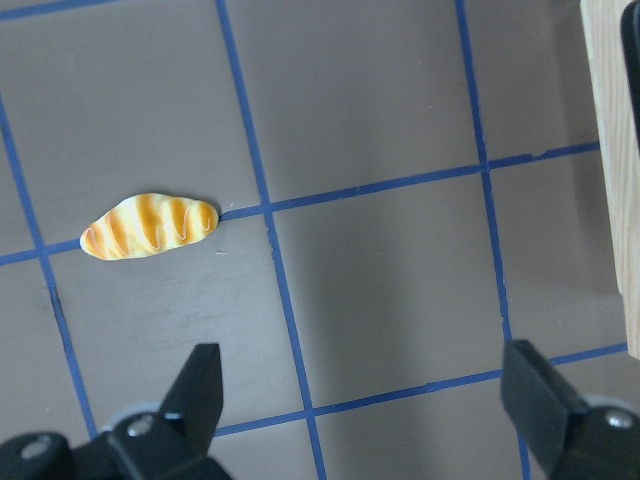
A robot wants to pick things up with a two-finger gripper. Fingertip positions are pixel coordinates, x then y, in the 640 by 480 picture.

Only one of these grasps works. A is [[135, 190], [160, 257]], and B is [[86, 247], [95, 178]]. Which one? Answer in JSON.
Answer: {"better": "A", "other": "slips"}

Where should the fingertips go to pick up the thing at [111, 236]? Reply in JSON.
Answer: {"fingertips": [[138, 184], [163, 260]]}

